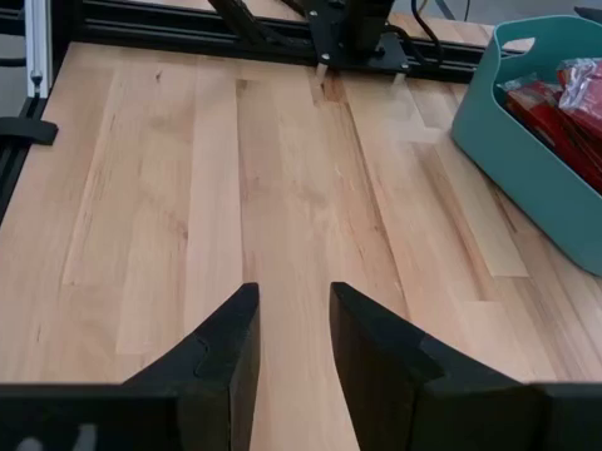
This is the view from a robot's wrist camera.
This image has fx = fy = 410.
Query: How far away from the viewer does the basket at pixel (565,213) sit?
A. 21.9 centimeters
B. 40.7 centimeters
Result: B
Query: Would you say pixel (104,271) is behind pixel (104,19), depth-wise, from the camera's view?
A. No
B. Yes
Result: A
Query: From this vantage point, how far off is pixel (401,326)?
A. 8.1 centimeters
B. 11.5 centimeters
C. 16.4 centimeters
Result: A
